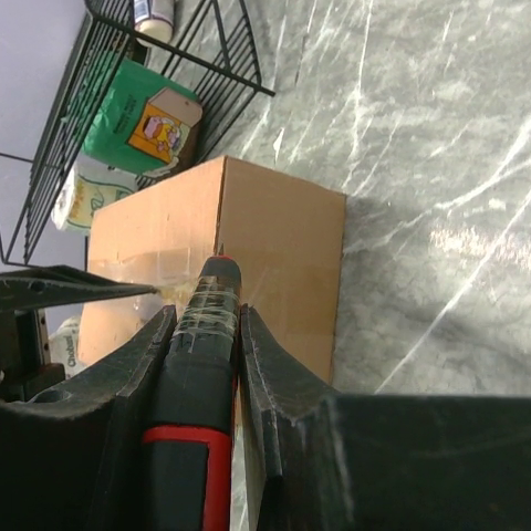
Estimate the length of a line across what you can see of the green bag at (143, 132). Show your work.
Actual span ≈ 11.0 cm
Edges: (125, 171), (168, 80)
Span in the image = √((168 - 125)² + (171 - 80)²) = 101 px
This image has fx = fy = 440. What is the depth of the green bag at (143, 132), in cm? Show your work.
Depth = focal length × actual span / span in the image = 440 × 11.0 / 101 = 47.9 cm
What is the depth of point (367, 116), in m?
0.300
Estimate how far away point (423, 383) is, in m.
0.240
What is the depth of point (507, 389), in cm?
20.4
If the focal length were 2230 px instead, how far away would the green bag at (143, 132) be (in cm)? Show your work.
Depth = focal length × actual span / span in the image = 2230 × 11.0 / 101 = 242.9 cm
